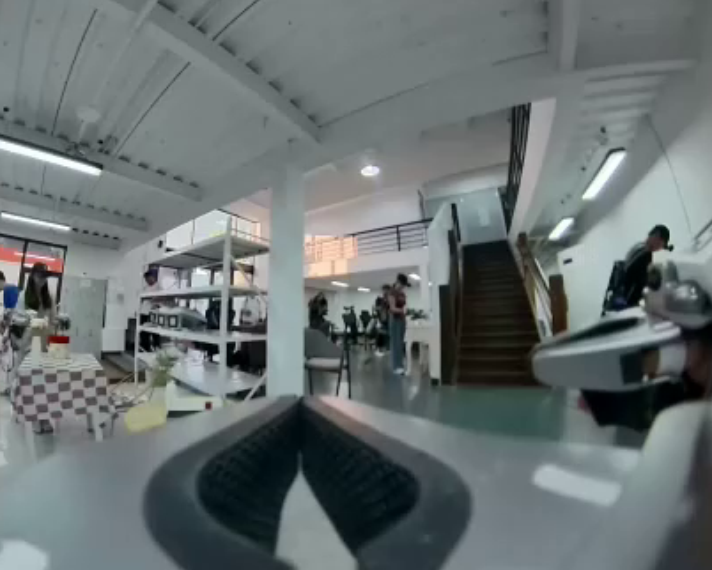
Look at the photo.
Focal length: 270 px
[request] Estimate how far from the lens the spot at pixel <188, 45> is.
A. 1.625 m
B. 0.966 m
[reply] B
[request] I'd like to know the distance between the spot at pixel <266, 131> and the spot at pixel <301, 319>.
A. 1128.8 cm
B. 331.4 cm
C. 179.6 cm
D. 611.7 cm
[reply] C
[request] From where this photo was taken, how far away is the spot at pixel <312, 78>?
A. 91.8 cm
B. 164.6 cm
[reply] B
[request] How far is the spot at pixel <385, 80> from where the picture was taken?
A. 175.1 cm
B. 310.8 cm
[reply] A
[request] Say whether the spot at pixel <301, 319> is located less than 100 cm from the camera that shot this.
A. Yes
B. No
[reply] B
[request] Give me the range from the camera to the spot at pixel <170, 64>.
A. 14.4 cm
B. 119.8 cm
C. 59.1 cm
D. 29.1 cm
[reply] B
